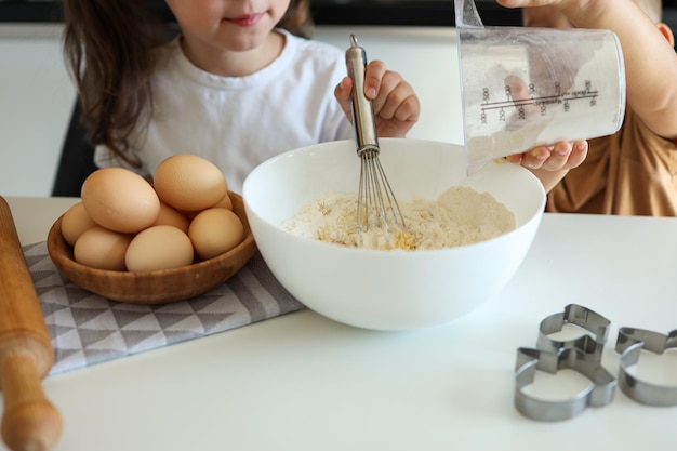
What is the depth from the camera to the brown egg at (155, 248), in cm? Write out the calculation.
Opposite edges: (125, 255), (193, 247)
True size parallel to the image plane ≈ 7.0 cm
Apparent size = √((193 - 125)² + (255 - 247)²) = 68 px
Focal length ≈ 710 px
Distance = focal length · true size / apparent size = 710 · 7.0 / 68 = 73.1 cm
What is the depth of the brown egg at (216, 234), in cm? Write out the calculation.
Opposite edges: (191, 242), (241, 221)
True size parallel to the image plane ≈ 5.8 cm
Apparent size = √((241 - 191)² + (242 - 221)²) = 54 px
Distance = focal length · true size / apparent size = 710 · 5.8 / 54 = 76.3 cm
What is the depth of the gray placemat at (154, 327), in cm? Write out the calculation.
Opposite edges: (54, 362), (302, 306)
True size parallel to the image plane ≈ 26.1 cm
Apparent size = √((302 - 54)² + (362 - 306)²) = 254 px
Distance = focal length · true size / apparent size = 710 · 26.1 / 254 = 73.0 cm
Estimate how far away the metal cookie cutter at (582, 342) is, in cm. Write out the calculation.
Opposite edges: (540, 323), (607, 338)
True size parallel to the image plane ≈ 6.8 cm
Apparent size = √((607 - 540)² + (338 - 323)²) = 69 px
Distance = focal length · true size / apparent size = 710 · 6.8 / 69 = 70.0 cm
